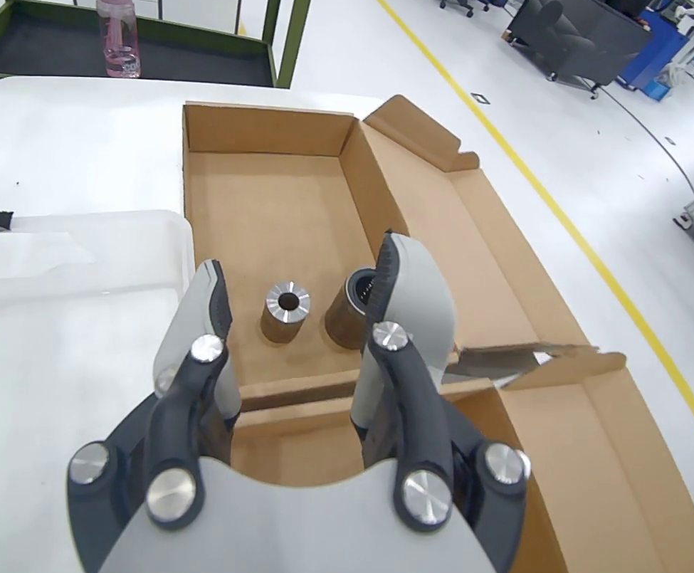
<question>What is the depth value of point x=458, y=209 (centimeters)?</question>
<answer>approximately 50.4 centimeters</answer>
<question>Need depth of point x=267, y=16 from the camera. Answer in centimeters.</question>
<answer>approximately 84.5 centimeters</answer>
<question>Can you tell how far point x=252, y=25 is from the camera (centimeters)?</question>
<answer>approximately 186.3 centimeters</answer>
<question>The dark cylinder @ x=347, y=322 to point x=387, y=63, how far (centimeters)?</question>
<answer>approximately 230.0 centimeters</answer>
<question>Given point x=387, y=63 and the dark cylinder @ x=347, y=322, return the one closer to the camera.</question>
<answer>the dark cylinder @ x=347, y=322</answer>
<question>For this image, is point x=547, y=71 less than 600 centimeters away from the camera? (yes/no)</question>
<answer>yes</answer>
